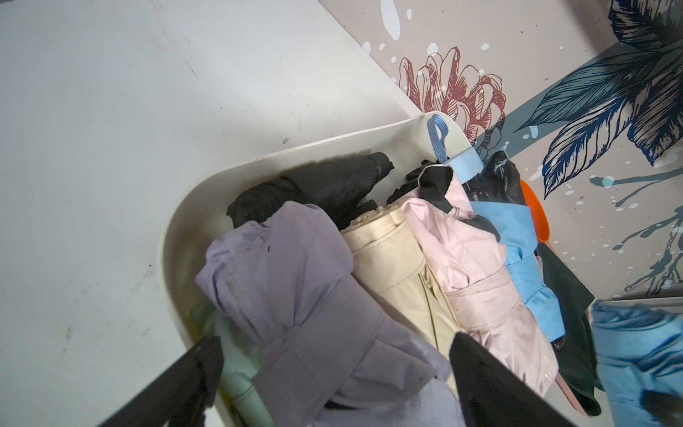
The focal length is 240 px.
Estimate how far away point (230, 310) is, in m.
0.11
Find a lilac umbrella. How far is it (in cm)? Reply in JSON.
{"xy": [295, 296], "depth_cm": 10.9}
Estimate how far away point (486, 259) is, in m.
0.18
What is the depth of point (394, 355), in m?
0.11
